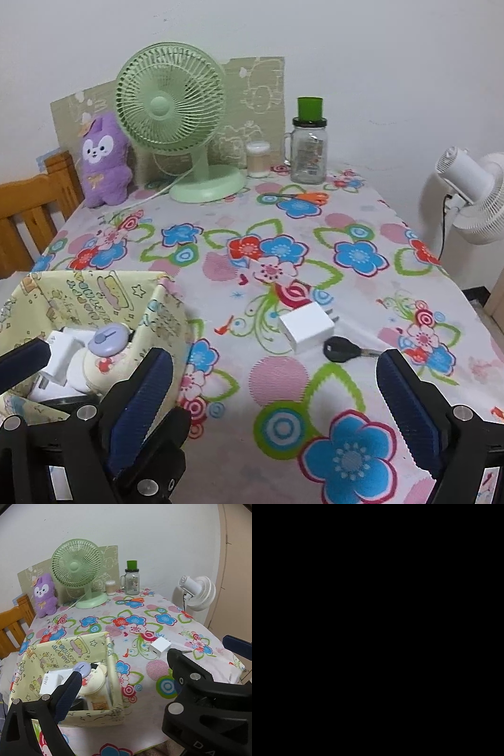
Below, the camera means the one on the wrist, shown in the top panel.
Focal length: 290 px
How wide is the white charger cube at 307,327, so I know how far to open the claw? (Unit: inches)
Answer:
1.9 inches
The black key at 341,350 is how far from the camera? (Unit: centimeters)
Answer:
28.5 centimeters
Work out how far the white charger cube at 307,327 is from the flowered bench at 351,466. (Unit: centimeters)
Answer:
14.0 centimeters
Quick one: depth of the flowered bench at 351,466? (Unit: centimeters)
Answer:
19.6 centimeters
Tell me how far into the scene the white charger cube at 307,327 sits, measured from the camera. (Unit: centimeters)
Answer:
28.3 centimeters
